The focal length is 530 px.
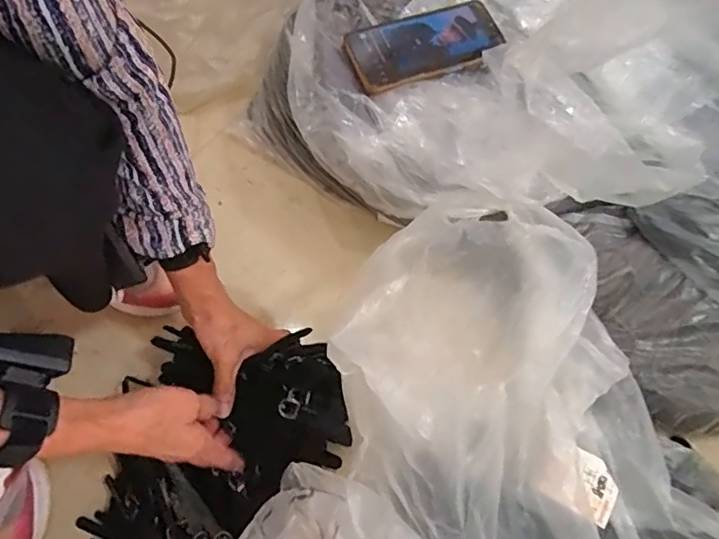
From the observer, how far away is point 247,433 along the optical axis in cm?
50.6

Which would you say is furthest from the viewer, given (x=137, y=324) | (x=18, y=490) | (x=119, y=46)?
(x=137, y=324)

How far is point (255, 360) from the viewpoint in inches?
20.45

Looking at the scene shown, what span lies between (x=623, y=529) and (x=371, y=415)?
0.272m

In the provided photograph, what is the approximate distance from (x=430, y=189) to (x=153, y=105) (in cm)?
25.0

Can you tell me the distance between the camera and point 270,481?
1.628 feet

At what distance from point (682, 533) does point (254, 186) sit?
1.831 ft

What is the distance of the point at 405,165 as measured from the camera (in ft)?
1.598

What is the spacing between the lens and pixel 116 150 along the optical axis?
13.89 inches

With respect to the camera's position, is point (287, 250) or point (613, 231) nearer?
point (613, 231)

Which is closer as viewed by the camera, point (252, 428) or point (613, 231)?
point (252, 428)

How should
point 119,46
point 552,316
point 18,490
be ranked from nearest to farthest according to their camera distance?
point 119,46 → point 552,316 → point 18,490

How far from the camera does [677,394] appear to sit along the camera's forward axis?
545 mm

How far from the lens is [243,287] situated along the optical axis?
64.8cm

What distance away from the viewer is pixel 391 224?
25.31 inches

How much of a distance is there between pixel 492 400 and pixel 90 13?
37.6cm

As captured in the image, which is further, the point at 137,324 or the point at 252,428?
the point at 137,324

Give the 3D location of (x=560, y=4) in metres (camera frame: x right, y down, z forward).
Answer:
(0.207, -0.275, 0.537)

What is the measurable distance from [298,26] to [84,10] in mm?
324

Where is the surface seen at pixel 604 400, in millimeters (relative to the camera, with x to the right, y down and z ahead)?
(236, 125, 534)

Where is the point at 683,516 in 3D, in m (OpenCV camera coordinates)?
(0.274, 0.208, 0.481)

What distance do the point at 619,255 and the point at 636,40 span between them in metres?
0.215

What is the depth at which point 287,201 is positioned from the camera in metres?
0.668
